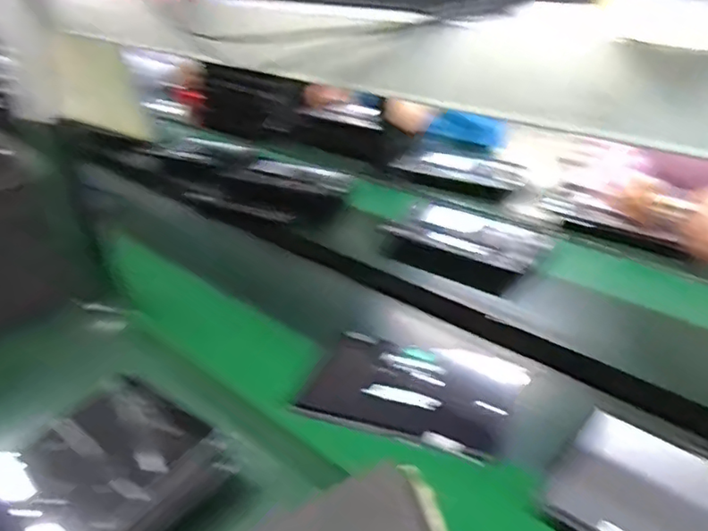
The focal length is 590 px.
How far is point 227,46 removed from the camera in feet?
1.417

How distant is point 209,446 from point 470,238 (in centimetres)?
62.0

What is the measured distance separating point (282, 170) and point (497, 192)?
0.479m

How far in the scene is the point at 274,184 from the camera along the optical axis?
126.0 centimetres

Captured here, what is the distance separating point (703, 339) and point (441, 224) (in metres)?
0.455

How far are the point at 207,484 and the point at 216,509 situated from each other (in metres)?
0.029

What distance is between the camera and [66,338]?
1041 millimetres

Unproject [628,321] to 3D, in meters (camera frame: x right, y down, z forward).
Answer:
(0.435, 0.088, 0.935)

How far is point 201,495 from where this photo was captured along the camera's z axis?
0.563m

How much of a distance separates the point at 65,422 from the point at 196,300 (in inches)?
16.18

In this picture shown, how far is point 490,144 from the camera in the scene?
1357 millimetres

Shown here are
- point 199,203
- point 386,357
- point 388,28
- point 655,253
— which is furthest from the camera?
point 199,203

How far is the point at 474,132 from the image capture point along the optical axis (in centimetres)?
136.1

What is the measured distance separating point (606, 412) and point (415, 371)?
23.5 centimetres

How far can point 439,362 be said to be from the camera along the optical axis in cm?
79.1

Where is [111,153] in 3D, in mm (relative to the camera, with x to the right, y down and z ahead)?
(-605, -280, 1474)

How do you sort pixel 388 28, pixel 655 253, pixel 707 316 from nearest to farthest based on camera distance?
1. pixel 388 28
2. pixel 707 316
3. pixel 655 253

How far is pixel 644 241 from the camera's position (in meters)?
1.032

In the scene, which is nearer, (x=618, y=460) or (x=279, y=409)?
(x=618, y=460)

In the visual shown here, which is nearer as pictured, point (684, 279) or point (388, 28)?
point (388, 28)

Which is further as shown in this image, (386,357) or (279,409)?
(386,357)

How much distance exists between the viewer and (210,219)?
1.261 m

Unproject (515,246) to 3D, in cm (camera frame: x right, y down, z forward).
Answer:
(27.5, -3.3, 100.9)
